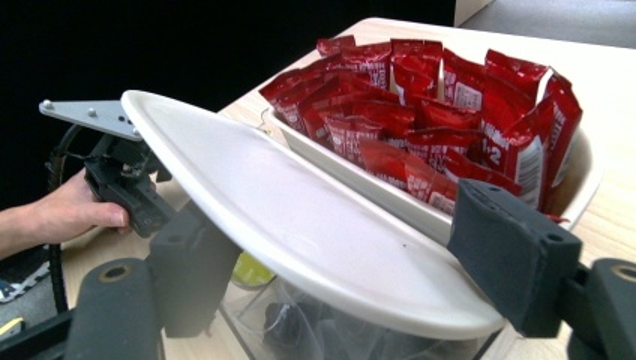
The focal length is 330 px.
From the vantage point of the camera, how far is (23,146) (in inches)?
25.41

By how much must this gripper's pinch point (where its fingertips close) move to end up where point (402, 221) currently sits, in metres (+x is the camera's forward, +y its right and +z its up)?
(0.014, 0.024, -0.010)

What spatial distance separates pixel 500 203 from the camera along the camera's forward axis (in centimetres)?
7.7

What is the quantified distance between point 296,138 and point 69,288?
0.32m

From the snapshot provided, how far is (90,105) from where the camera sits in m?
0.27

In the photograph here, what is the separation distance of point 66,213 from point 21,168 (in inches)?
20.69

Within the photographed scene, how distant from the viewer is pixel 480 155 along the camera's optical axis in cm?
12.5

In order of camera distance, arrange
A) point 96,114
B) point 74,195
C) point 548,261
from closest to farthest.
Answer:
point 548,261, point 96,114, point 74,195

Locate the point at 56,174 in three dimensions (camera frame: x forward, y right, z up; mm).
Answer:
(309, -249, 5)

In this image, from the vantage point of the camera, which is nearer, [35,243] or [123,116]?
[123,116]

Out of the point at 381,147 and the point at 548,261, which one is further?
the point at 381,147

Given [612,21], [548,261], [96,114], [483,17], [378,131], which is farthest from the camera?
[483,17]

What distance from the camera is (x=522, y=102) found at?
11.5cm

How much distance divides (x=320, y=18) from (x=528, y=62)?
0.90 metres

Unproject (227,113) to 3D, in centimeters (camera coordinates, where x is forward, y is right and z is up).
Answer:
(49.3, -13.6, 10.0)

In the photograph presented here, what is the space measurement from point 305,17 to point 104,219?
79.3cm

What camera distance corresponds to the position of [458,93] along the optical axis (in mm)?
151

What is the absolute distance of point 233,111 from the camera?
1.607 feet

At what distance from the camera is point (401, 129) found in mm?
140

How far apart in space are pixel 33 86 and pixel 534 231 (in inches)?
32.71

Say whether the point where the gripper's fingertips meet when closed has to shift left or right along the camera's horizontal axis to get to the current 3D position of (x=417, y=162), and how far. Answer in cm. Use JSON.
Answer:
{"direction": "right", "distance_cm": 2.6}

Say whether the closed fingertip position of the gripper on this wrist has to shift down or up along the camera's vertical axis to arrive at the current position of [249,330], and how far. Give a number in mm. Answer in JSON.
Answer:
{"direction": "down", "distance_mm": 110}

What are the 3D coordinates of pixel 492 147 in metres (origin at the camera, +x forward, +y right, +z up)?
(0.118, 0.064, 0.012)

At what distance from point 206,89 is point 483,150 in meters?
0.80

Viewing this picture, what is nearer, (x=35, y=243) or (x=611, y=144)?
(x=611, y=144)

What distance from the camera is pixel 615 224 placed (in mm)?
230

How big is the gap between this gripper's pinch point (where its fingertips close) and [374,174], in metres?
0.03
